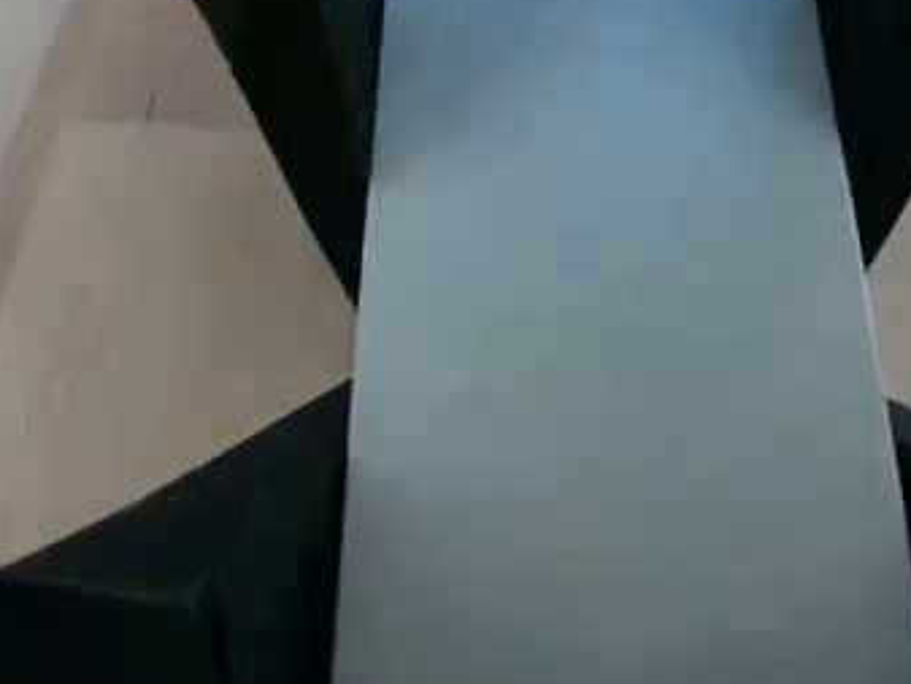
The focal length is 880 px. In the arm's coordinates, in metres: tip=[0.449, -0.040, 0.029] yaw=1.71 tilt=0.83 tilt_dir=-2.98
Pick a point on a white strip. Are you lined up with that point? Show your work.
White strip: pixel (625, 566)
Going straight down, the gripper lands at: (602, 411)
Gap right in the picture ~ 0.000 m
Gap up in the picture ~ -0.023 m
Picture right, in the arm's axes = (cos(yaw), sin(yaw)) = (cos(1.71), sin(1.71)) = (-0.139, 0.990)
Picture up, in the arm's axes = (-sin(yaw), cos(yaw)) = (-0.990, -0.139)
Move = gap right * picture right + gap up * picture up = 0.000 * (-0.139, 0.990) + (-0.023) * (-0.990, -0.139) = (0.023, 0.003) m
Goal = tip + move = (0.449, -0.040) + (0.023, 0.003) = (0.472, -0.037) m
Distance to move = sqrt(0.023**2 + 0.003**2) = 0.023 m
Lined up (within 0.02 m)? 0.023 >= 0.02, so no
